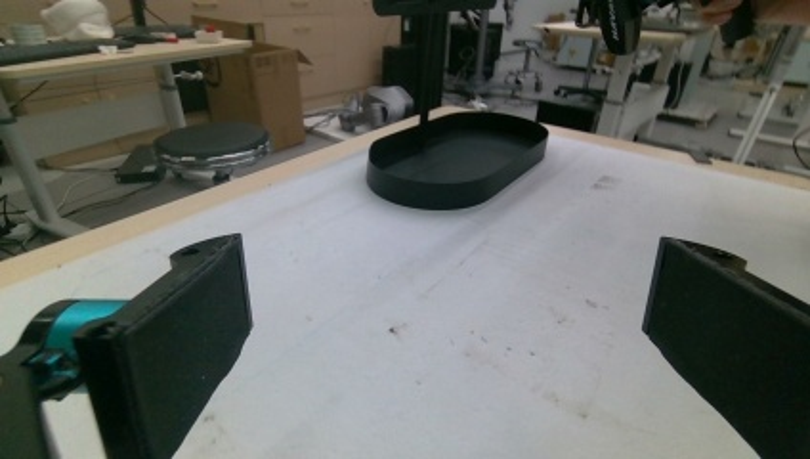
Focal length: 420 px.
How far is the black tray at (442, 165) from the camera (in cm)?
53.4
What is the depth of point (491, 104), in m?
3.29
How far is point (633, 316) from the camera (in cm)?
29.0
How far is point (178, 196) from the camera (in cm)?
184.0
